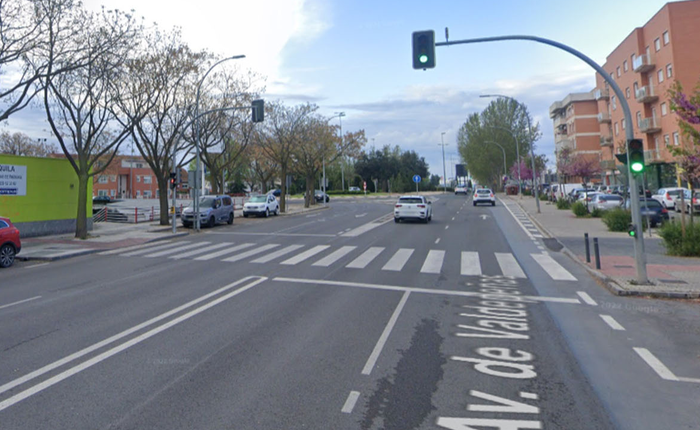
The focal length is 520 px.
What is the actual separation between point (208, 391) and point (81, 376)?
1635 millimetres

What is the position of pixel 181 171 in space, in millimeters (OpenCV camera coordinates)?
(-12722, -3275, 39005)

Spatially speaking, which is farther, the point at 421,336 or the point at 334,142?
the point at 334,142

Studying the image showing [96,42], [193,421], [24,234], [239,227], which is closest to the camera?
[193,421]

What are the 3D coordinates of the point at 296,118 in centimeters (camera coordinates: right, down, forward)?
(-471, -842, 4543)

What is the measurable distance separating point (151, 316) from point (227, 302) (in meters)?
1.51

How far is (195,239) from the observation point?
79.3 ft

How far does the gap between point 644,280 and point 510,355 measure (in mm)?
6384

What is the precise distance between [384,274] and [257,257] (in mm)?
5384

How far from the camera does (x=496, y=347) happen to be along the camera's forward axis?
699 cm

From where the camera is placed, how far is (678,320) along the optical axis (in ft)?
28.2

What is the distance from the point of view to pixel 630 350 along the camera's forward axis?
692cm

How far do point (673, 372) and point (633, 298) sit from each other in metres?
4.92

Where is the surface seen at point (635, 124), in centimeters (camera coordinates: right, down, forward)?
(3093, -978, 5722)

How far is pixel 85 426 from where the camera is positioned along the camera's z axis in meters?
4.44

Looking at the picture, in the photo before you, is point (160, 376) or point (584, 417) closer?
point (584, 417)

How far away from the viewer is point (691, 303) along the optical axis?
1000cm

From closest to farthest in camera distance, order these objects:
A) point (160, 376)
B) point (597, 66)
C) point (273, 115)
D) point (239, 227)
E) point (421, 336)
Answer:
point (160, 376)
point (421, 336)
point (597, 66)
point (239, 227)
point (273, 115)

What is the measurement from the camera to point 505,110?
246 ft

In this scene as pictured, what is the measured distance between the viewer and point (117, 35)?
68.9ft

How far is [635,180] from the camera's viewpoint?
1154 cm

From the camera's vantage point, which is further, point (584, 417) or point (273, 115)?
point (273, 115)

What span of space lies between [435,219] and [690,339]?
26376 millimetres
